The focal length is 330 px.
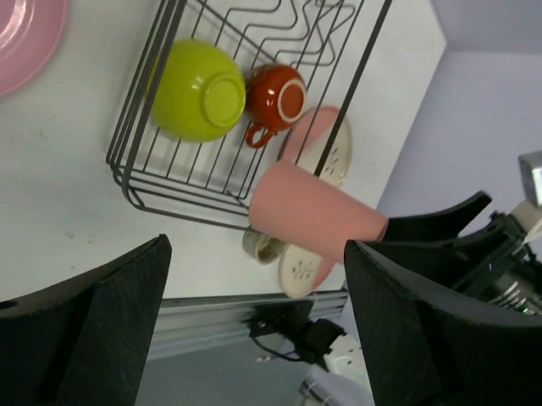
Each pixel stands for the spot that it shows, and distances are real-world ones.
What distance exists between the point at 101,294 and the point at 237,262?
484 mm

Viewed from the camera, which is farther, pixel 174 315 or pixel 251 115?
pixel 174 315

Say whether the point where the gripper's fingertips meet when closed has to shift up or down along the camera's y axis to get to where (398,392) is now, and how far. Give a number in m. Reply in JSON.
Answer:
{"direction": "down", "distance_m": 0.032}

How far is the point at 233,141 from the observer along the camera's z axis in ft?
1.51

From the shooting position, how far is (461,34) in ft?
2.60

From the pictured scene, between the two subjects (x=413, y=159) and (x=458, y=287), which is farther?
(x=413, y=159)

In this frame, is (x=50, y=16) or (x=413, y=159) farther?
(x=413, y=159)

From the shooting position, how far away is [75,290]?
86 mm

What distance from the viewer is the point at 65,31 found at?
29.1 centimetres

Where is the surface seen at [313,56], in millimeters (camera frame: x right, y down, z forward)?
(69, -235, 520)

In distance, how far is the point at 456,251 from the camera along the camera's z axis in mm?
259

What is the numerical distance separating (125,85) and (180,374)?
467mm

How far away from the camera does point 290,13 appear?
458mm

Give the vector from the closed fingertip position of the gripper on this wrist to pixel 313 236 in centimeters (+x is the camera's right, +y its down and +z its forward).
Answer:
(5.0, 1.4, 18.3)

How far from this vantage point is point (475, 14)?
709 mm

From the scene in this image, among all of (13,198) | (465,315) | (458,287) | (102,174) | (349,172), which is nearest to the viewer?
(465,315)

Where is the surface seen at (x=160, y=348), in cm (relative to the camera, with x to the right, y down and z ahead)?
(-16.8, 22.0, 50.5)

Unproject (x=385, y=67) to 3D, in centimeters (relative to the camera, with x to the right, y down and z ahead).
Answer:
(23.8, -28.4, 67.7)

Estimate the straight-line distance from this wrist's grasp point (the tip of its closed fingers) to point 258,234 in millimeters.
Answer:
395

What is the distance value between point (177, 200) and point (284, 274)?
1.067ft

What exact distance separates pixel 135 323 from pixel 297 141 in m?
0.48

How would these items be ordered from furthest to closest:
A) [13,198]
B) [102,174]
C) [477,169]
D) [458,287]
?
[477,169] → [102,174] → [13,198] → [458,287]

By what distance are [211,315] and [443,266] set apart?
0.41 m

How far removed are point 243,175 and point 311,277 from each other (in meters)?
0.35

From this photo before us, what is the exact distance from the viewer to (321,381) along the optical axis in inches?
37.89

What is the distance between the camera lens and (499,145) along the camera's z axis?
30.51 inches

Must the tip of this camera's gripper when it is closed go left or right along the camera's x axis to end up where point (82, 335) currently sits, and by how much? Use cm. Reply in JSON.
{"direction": "left", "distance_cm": 4.1}
